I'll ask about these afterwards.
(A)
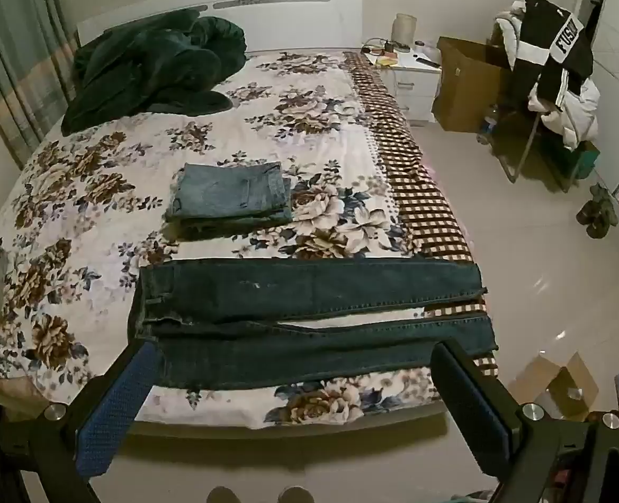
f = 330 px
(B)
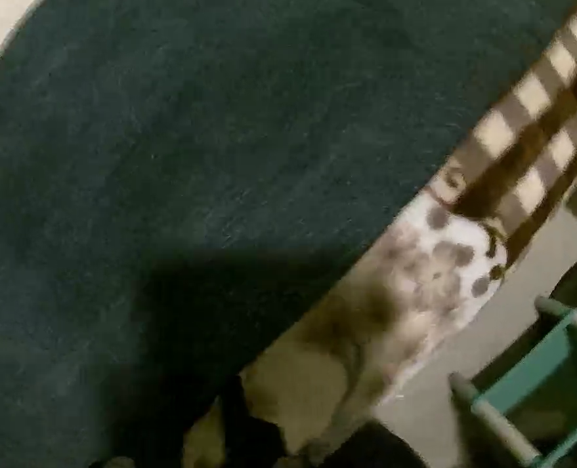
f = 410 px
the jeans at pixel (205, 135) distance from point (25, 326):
0.074m
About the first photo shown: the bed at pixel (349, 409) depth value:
0.690m
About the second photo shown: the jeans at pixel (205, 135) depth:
0.095m
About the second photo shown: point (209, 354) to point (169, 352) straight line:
0.011m
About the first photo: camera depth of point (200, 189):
0.901m
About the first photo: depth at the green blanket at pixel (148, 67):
1.140m
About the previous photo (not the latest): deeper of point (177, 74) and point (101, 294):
Point (177, 74)
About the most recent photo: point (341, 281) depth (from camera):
0.103m
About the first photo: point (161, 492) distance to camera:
0.862m
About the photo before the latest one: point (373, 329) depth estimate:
0.770m
